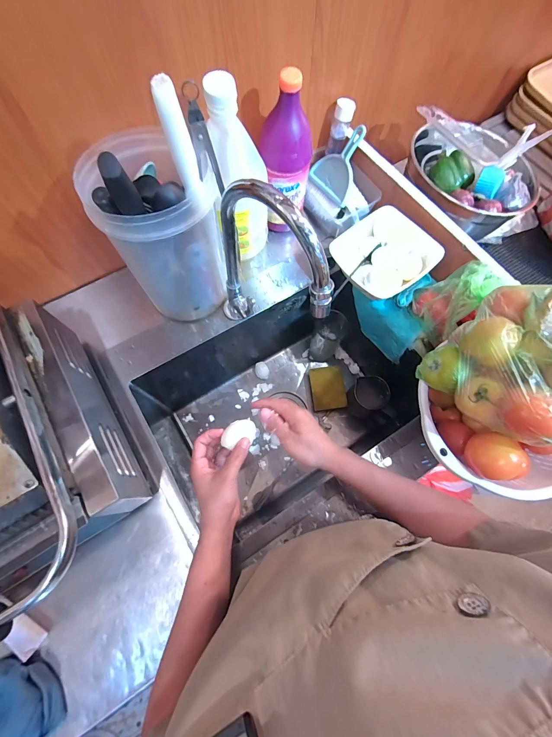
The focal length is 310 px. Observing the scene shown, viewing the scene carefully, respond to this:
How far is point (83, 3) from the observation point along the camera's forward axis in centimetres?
31.9

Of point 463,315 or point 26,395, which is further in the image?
point 463,315

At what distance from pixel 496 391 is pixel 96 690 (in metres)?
0.592

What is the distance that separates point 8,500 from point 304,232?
0.385 m

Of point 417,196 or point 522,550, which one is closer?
point 522,550

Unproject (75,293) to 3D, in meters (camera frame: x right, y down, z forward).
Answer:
(-0.375, -0.141, 0.586)

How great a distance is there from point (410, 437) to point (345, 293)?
299mm

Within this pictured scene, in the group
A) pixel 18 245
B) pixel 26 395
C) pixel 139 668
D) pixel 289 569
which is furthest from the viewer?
pixel 18 245

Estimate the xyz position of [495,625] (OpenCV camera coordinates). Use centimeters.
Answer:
(11.9, 13.9, 16.9)

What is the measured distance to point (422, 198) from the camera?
1.776ft

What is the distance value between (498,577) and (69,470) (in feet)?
1.330

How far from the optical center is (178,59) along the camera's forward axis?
0.395 metres

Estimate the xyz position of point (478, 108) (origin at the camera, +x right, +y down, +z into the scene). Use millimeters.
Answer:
(524, -673, 811)

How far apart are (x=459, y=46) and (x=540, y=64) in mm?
385

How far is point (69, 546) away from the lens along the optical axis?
0.278 m

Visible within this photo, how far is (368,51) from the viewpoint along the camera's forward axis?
20.85 inches

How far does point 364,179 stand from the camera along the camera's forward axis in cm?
60.5

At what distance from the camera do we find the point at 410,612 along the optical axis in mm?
188

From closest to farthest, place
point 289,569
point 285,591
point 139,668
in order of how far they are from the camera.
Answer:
point 285,591 < point 289,569 < point 139,668

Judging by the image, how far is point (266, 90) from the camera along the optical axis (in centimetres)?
48.6

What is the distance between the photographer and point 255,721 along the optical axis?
0.567ft

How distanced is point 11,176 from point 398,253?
0.585 metres

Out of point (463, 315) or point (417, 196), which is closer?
point (463, 315)
